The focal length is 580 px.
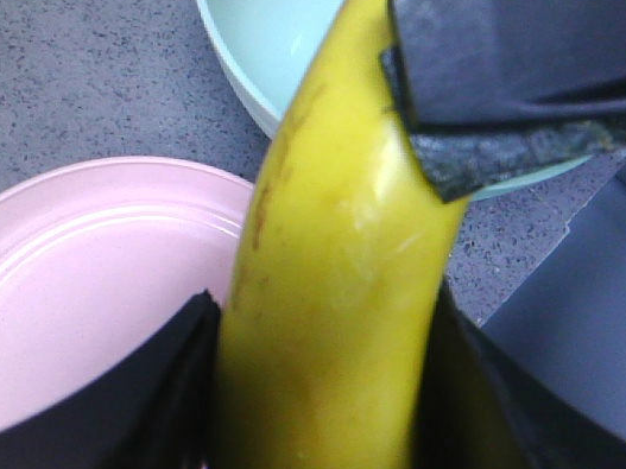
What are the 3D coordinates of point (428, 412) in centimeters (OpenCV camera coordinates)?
(2.2, 3.3, 11.0)

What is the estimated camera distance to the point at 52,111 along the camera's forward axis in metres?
0.301

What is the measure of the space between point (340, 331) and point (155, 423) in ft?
0.101

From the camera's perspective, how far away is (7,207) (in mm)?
260

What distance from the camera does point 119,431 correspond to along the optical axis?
2.92 inches

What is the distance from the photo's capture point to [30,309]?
267 millimetres

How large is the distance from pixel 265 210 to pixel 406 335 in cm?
3.2

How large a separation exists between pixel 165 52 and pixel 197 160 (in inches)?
2.63

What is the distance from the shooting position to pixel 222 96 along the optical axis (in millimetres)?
313

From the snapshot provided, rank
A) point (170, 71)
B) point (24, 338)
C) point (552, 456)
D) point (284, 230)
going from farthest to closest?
point (170, 71) > point (24, 338) > point (284, 230) > point (552, 456)

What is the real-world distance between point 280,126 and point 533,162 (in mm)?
44

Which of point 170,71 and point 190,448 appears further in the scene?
point 170,71

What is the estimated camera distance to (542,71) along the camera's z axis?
81mm

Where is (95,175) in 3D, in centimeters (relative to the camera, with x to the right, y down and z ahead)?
(-9.9, -2.7, 26.9)

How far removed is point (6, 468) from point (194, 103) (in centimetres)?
26.4

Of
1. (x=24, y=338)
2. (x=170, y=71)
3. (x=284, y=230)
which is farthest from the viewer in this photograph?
(x=170, y=71)

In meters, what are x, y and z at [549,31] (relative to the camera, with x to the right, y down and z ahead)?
(0.033, -0.028, 0.079)

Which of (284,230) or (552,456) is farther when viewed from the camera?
(284,230)

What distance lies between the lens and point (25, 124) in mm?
298

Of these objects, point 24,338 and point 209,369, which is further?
point 24,338

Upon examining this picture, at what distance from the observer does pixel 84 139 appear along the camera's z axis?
29.8cm

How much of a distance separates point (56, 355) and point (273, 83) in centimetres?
15.8

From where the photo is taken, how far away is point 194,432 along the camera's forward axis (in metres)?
0.102
